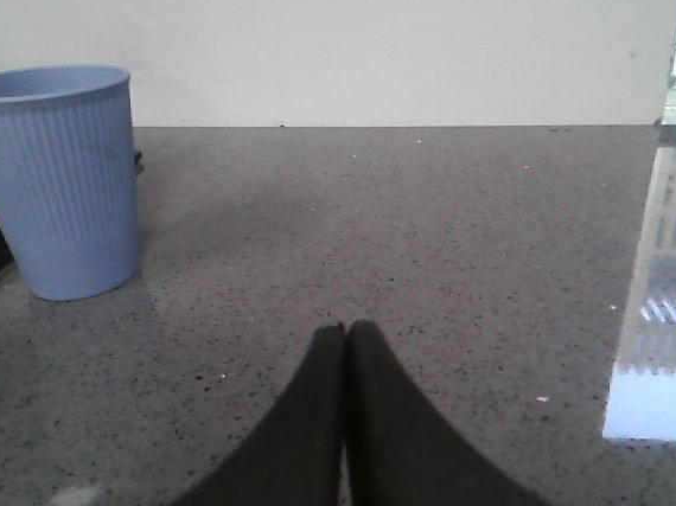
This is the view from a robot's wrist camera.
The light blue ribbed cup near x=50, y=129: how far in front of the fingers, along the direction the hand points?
About 6.0 in.

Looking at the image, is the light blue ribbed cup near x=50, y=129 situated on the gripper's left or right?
I'm going with left.

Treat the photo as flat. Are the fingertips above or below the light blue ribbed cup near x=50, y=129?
The fingertips appear below the light blue ribbed cup near x=50, y=129 in the photo.

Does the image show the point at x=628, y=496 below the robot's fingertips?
Yes.

